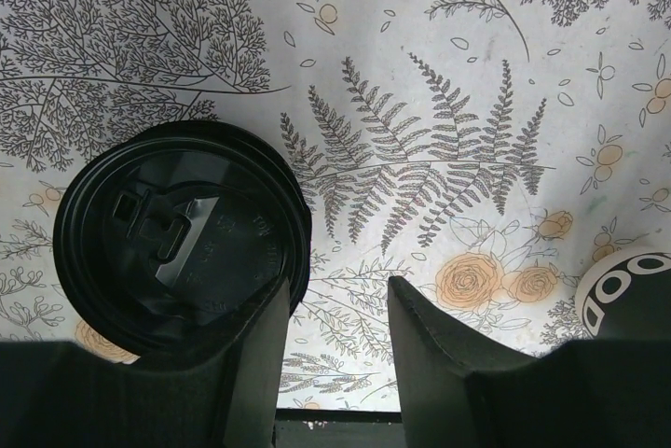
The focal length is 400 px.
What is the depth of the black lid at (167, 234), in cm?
14.5
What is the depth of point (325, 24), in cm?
16.9
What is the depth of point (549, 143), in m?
0.199
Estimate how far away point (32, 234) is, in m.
0.205
